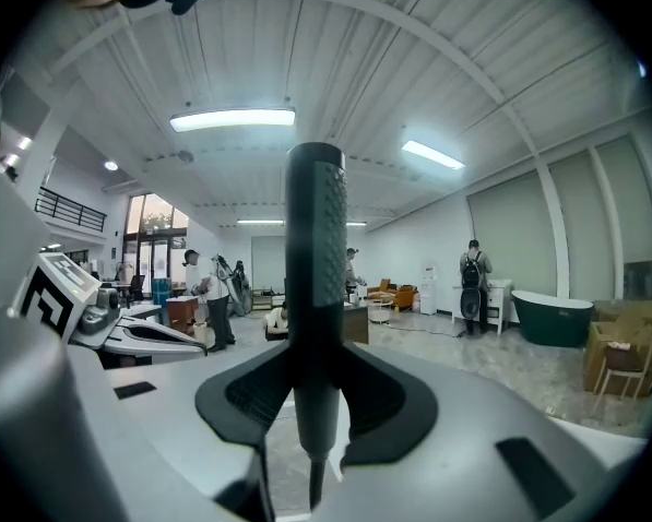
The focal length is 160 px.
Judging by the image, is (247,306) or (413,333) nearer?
(413,333)

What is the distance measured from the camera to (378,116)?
154.3cm

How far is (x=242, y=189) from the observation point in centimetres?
302.7

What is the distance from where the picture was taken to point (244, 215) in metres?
4.482

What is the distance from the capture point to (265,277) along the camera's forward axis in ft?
18.685

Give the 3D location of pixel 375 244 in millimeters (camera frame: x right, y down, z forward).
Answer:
(1909, -657, 6241)

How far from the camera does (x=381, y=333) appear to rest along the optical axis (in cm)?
288.8

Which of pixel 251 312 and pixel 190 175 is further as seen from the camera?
pixel 251 312

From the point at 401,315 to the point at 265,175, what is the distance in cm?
435.0

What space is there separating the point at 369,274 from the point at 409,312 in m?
2.776

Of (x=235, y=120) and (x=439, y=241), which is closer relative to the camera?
(x=235, y=120)

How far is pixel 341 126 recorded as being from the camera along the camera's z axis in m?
1.718

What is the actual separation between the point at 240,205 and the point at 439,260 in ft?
16.980

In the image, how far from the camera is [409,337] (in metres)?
2.549

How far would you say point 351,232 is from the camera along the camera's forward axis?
250.34 inches

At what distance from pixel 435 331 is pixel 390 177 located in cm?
290.5

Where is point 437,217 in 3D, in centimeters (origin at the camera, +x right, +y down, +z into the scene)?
(278.2, -107.4, 361.2)
